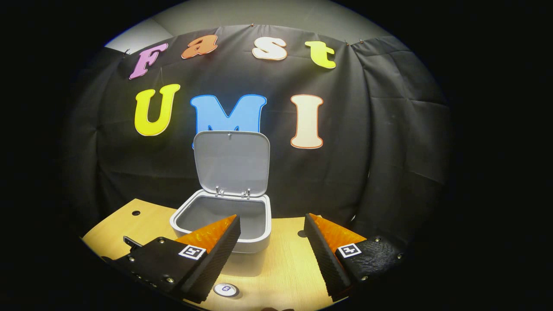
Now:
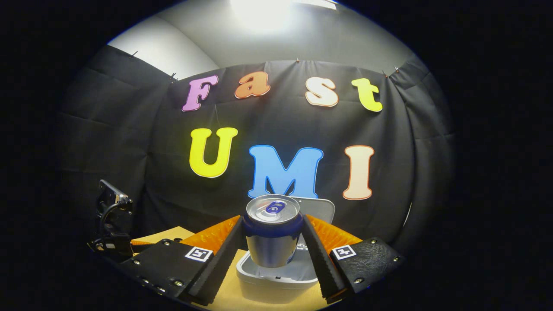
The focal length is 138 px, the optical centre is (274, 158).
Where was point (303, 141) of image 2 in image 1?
[246, 89]
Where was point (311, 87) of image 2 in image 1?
[259, 45]
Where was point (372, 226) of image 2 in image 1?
[330, 181]
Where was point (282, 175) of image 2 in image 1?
[224, 122]
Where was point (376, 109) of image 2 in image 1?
[328, 66]
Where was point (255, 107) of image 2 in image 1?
[200, 64]
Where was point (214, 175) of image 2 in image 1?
[157, 132]
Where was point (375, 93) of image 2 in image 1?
[329, 54]
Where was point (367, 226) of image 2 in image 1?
[324, 181]
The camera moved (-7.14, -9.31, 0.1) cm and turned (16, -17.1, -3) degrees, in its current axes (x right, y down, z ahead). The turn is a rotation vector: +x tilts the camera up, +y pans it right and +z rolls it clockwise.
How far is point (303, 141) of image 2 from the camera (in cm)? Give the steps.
In image 1: (246, 89)
Lens distortion: too large to triangulate
Estimated depth ~ 61.9 cm
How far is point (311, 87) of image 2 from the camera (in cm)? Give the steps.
In image 1: (259, 45)
Lens distortion: too large to triangulate
Estimated depth ~ 64.3 cm
